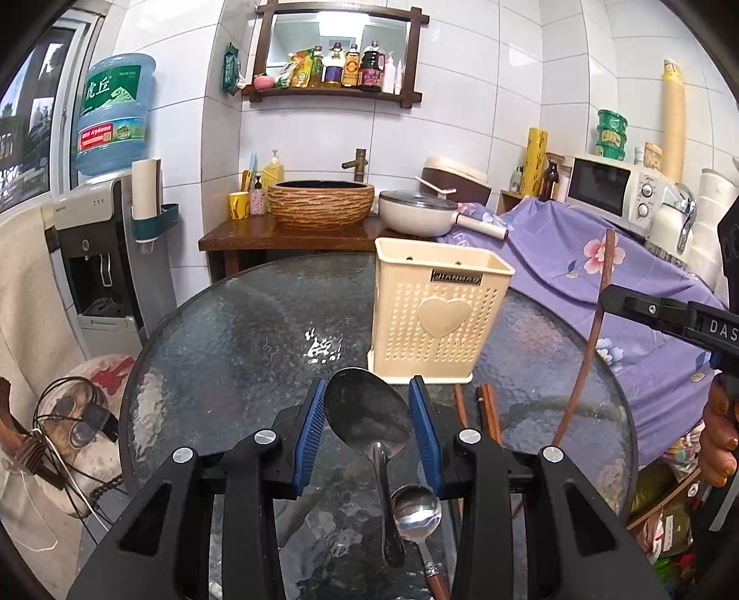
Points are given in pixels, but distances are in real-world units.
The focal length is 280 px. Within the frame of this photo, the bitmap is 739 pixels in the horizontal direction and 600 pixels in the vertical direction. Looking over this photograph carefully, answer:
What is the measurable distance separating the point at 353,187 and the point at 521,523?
3.696ft

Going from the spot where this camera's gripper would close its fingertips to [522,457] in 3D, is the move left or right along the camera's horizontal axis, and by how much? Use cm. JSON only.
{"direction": "right", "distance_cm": 4.7}

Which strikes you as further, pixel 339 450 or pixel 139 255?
pixel 139 255

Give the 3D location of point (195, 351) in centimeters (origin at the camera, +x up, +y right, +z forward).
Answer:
(-5.7, -24.4, 34.0)

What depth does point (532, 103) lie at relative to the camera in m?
1.016

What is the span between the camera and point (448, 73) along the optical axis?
94.1 cm

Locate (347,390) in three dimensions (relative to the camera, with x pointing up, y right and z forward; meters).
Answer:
(-0.039, -0.011, 0.135)

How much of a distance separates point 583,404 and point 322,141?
50.04 inches

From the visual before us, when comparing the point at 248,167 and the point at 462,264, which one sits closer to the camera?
the point at 462,264

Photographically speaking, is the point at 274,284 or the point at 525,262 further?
the point at 525,262

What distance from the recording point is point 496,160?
3.900ft

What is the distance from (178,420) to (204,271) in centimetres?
79.7

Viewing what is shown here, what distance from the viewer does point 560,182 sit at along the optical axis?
3.065ft

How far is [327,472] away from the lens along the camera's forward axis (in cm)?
22.3

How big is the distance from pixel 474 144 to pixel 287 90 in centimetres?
89.2

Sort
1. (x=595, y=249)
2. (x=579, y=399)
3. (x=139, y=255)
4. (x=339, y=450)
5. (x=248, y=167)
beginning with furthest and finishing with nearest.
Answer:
(x=248, y=167) > (x=595, y=249) > (x=139, y=255) > (x=579, y=399) > (x=339, y=450)

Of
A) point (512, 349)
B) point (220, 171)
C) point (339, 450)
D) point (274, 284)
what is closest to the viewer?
point (339, 450)

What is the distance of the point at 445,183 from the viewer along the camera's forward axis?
1.000 m

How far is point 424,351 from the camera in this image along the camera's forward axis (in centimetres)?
31.1

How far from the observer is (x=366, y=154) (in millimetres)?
1128

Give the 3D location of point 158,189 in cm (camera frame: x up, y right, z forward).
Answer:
(33.2, -57.9, 56.6)

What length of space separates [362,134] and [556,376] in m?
1.177

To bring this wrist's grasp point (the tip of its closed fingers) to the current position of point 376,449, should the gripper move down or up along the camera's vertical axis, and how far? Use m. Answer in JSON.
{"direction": "down", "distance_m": 0.027}

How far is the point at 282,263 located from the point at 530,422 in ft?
1.915

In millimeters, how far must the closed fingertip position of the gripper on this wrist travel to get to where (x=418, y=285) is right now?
154

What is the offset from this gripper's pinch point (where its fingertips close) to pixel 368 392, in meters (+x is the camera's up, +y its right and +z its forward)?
(-0.005, 0.000, 0.003)

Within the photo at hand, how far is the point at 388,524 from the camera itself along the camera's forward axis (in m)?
0.090
